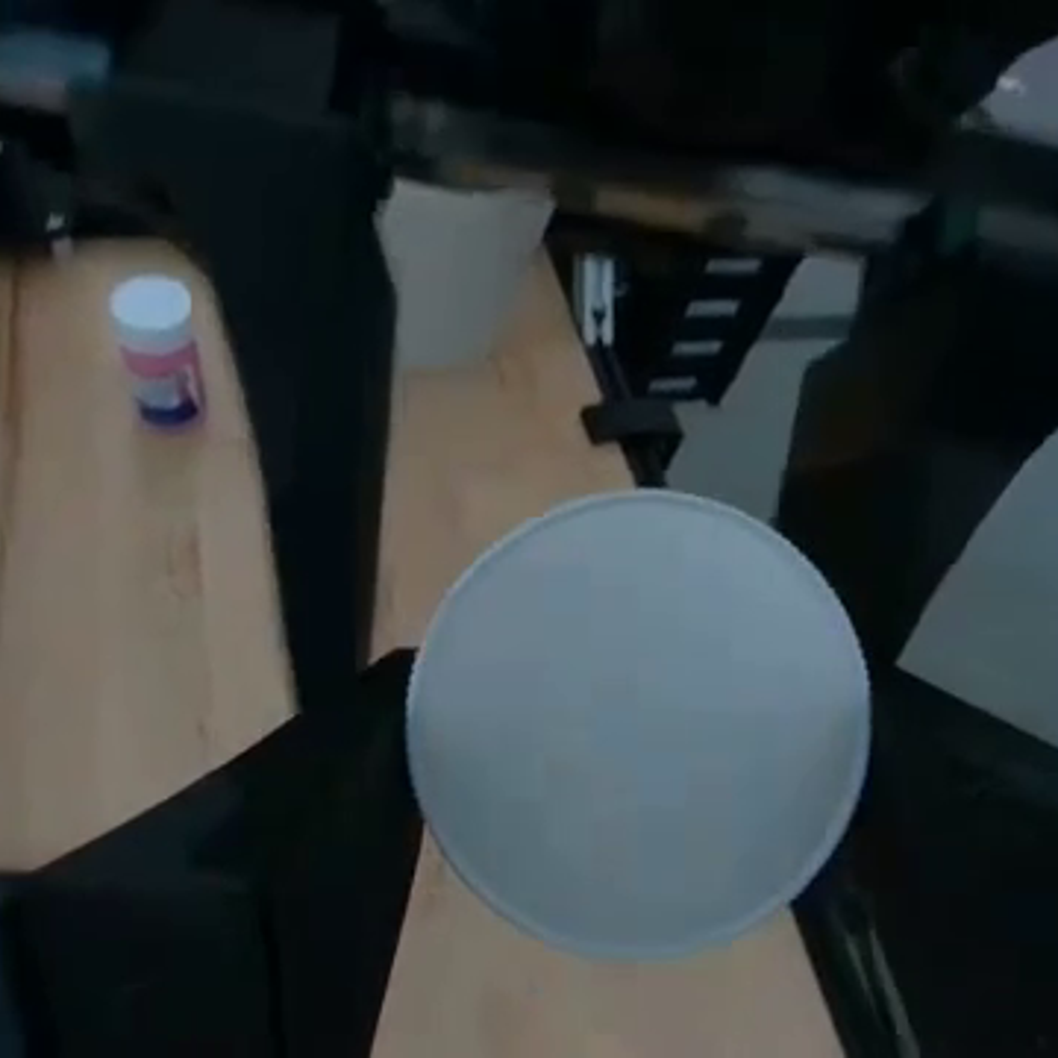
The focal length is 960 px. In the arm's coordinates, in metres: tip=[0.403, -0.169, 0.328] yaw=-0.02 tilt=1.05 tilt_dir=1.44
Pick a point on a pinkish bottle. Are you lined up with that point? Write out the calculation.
Pinkish bottle: at (154, 348)
Spot straight below the gripper: (637, 704)
Gap right in the image: about -0.164 m
Gap up in the image: about 0.318 m
Image right, in the arm's axes = (cos(yaw), sin(yaw)) = (cos(-0.02), sin(-0.02)) = (1.000, -0.020)
Image up, in the arm's axes = (-sin(yaw), cos(yaw)) = (0.020, 1.000)
Move = gap right * image right + gap up * image up = -0.164 * (1.000, -0.020) + 0.318 * (0.020, 1.000) = (-0.158, 0.321) m
New position = tip + move = (0.403, -0.169) + (-0.158, 0.321) = (0.245, 0.152) m
Distance to move = sqrt((-0.158)^2 + 0.321^2) = 0.358 m
Lined up (within 0.02 m)? 0.358 >= 0.02, so no
